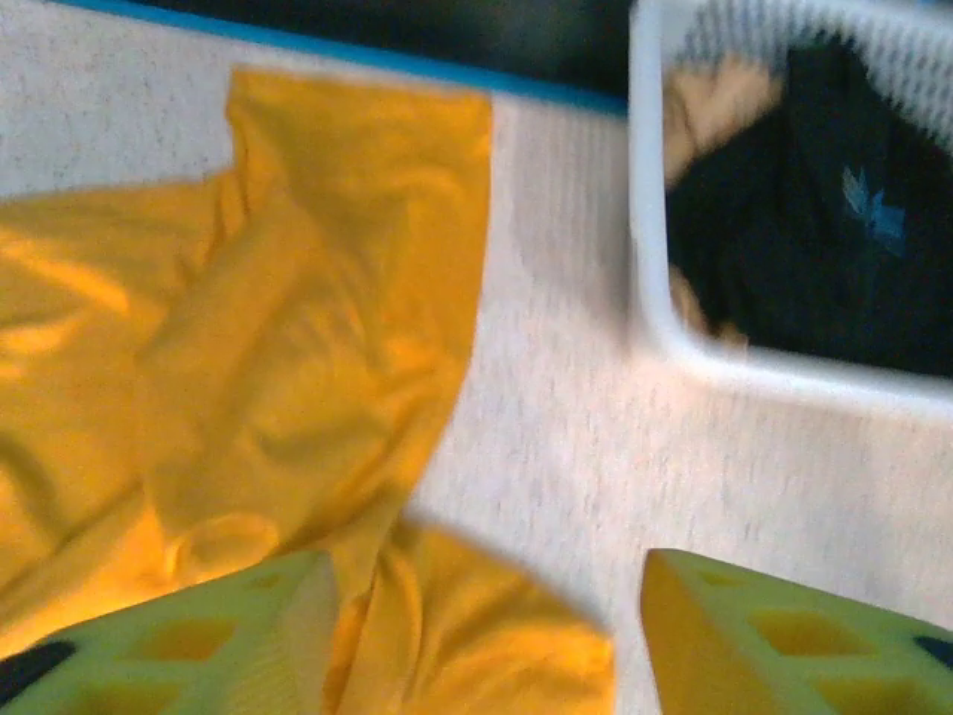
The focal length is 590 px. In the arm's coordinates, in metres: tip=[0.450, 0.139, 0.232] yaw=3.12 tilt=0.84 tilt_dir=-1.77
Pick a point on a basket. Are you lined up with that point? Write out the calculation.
Basket: pixel (901, 40)
Going straight down, the gripper lands at: (404, 585)
Gap right in the picture ≈ 0.291 m
Gap up in the picture ≈ 0.316 m
Picture right, in the arm's axes = (cos(yaw), sin(yaw)) = (cos(3.12), sin(3.12)) = (-1.000, 0.022)
Picture up, in the arm's axes = (-sin(yaw), cos(yaw)) = (-0.022, -1.000)
Move = gap right · picture right + gap up · picture up = 0.291 · (-1.000, 0.022) + 0.316 · (-0.022, -1.000) = (-0.298, -0.310) m
Target = tip + move = (0.450, 0.139) + (-0.298, -0.310) = (0.152, -0.171) m
Length of the move = √((-0.298)² + (-0.310)²) = 0.430 m
Lined up (within 0.02 m)? 0.430 ≥ 0.02, so no
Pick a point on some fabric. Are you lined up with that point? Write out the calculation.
Fabric: pixel (809, 227)
Going straight down, the gripper lands at: (404, 585)
Gap right in the picture ≈ 0.208 m
Gap up in the picture ≈ 0.182 m
Picture right, in the arm's axes = (cos(yaw), sin(yaw)) = (cos(3.12), sin(3.12)) = (-1.000, 0.022)
Picture up, in the arm's axes = (-sin(yaw), cos(yaw)) = (-0.022, -1.000)
Move = gap right · picture right + gap up · picture up = 0.208 · (-1.000, 0.022) + 0.182 · (-0.022, -1.000) = (-0.212, -0.177) m
Target = tip + move = (0.450, 0.139) + (-0.212, -0.177) = (0.238, -0.038) m
Length of the move = √((-0.212)² + (-0.177)²) = 0.276 m
Lined up (within 0.02 m)? 0.276 ≥ 0.02, so no
